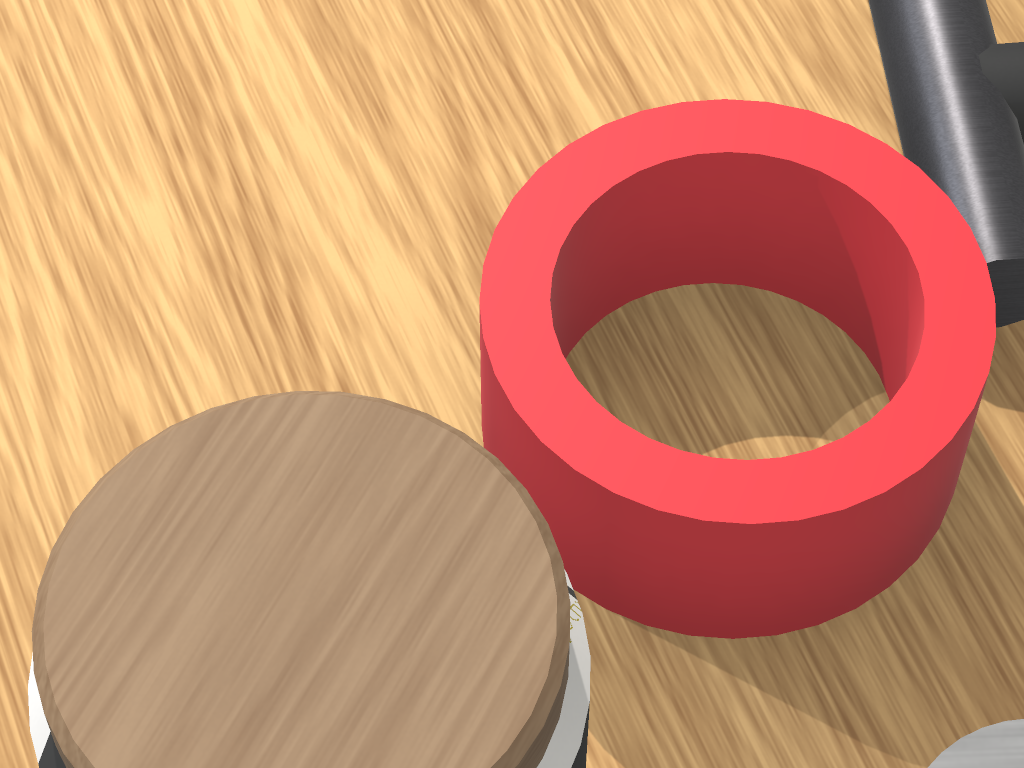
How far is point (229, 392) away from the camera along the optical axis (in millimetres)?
557

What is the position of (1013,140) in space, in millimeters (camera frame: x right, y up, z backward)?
(112, 55, -565)

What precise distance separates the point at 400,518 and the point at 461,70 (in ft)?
0.81

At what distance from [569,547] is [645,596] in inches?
0.73

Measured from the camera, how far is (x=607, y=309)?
56.6 cm

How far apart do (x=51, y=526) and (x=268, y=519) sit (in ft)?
0.56

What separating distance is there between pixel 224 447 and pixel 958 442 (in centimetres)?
17.7

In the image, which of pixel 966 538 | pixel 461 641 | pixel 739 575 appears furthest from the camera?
pixel 966 538

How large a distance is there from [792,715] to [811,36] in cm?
18.2

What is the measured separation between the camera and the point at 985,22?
58.6cm

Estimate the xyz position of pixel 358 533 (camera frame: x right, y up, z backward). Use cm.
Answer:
(-2.3, -2.2, -37.8)

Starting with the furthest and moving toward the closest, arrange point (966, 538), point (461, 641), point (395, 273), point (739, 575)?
point (395, 273) > point (966, 538) > point (739, 575) > point (461, 641)

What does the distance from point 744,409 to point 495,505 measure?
0.18 meters

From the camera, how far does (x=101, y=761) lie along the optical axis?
358mm

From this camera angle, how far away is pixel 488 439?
0.53m

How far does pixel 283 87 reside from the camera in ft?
1.98

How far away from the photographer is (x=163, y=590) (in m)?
0.37

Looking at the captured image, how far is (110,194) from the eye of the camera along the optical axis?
587 mm

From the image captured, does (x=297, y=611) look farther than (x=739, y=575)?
No

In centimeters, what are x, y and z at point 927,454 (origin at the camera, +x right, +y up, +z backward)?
(8.1, -1.4, -49.2)

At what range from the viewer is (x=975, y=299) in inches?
20.15

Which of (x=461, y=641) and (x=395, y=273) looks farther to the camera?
(x=395, y=273)
